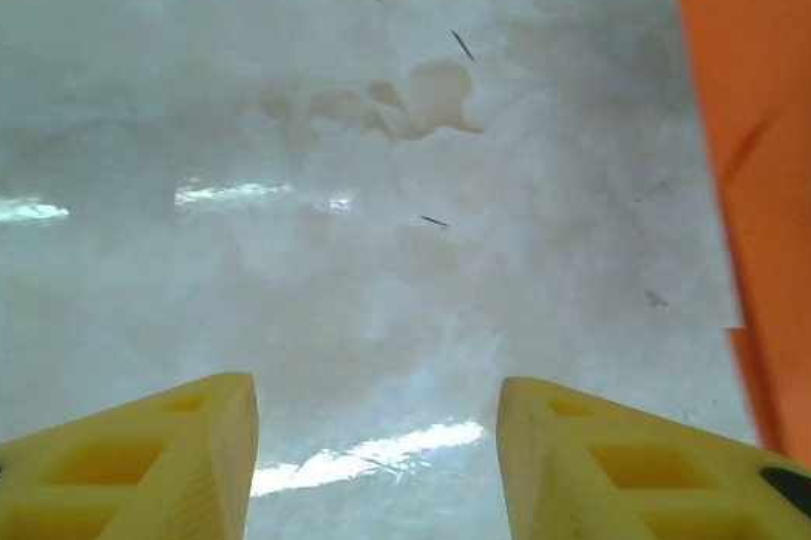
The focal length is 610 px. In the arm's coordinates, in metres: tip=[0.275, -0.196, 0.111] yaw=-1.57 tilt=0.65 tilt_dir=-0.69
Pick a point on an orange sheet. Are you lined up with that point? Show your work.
Orange sheet: pixel (780, 19)
Going straight down, the gripper lands at: (235, 303)
Offset right in the image ≈ 0.105 m
Offset up in the image ≈ 0.075 m
Image right, in the arm's axes = (cos(yaw), sin(yaw)) = (cos(-1.57), sin(-1.57)) = (0.001, -1.000)
Image up, in the arm's axes = (-sin(yaw), cos(yaw)) = (1.000, 0.001)
Move = offset right * image right + offset up * image up = 0.105 * (0.001, -1.000) + 0.075 * (1.000, 0.001) = (0.075, -0.105) m
Target = tip + move = (0.275, -0.196) + (0.075, -0.105) = (0.350, -0.301) m
Length of the move = sqrt(0.075^2 + (-0.105)^2) = 0.129 m
Lined up (within 0.02 m)? 0.129 >= 0.02, so no
